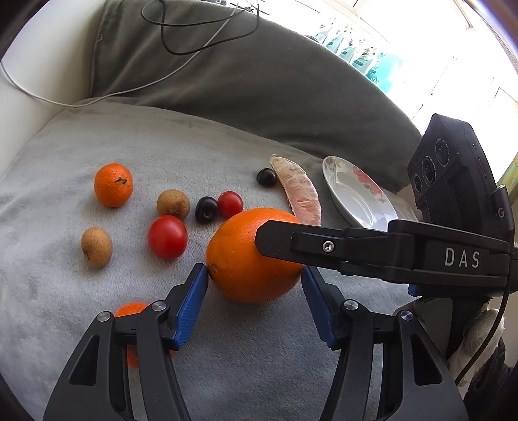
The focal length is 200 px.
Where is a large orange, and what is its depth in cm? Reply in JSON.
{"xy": [247, 277], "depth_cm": 10.5}
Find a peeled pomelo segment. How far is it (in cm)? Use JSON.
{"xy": [303, 196], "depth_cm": 22.6}
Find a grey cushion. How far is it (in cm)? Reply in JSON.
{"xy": [272, 84], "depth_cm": 27.4}
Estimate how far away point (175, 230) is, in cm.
13.0
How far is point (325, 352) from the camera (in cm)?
13.0
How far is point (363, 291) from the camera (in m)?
0.190
